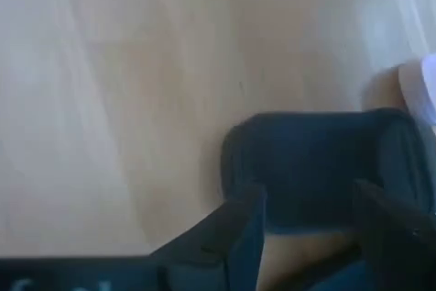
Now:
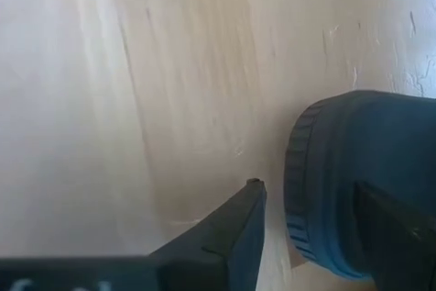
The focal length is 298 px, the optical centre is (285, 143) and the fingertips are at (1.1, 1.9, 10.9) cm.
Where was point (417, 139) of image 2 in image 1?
[309, 138]
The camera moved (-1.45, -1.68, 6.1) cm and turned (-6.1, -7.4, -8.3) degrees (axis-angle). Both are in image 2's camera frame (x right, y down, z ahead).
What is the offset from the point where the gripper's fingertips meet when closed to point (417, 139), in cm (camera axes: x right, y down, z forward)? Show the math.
In image 1: (309, 138)
Lens distortion: small
With the camera's turn undone = (309, 138) rotated by (6.1, 7.4, 8.3) degrees = (351, 112)
Parallax in x = 351 - 417 = -66 px
Pixels from centre = 351 - 285 = 66 px
Depth = (focal length * move right - pixels from centre * move ahead) / parallax = (298 * (-1.45) - 66 * 6.1) / (-66) = (-432.1 - 402.6) / (-66) = -834.7 / (-66) = 12.6 cm
Right of the camera = (x - centre x) * depth / focal length = (417 - 285) * 12.6 / 298 = 5.6 cm
Down from the camera = (y - centre y) * depth / focal length = (139 - 143) * 12.6 / 298 = -0.2 cm
From the fingertips = (right, down, depth) - fingertips = (5.6, -0.2, 12.6) - (1.1, 1.9, 10.9) = (4.5, -2.1, 1.7) cm
Between the fingers? no
